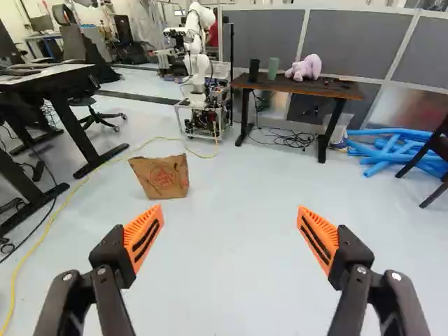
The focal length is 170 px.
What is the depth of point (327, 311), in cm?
76.8
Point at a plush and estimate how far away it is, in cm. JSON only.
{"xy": [304, 67], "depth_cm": 148.8}
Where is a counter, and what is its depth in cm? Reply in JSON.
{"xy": [283, 85], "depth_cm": 143.2}
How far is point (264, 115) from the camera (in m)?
2.137
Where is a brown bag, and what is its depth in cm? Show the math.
Location: (162, 177)
Opposite edges: (138, 179), (187, 175)
Size in the image = √((187 - 138)² + (179 - 175)²) = 49 px
Actual size ≈ 34.7 cm
Depth = focal length · actual size / size in the image = 170 · 34.7 / 49 = 120.4 cm
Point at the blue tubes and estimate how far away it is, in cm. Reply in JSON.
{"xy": [395, 148], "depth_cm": 155.3}
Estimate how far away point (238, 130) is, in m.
2.149
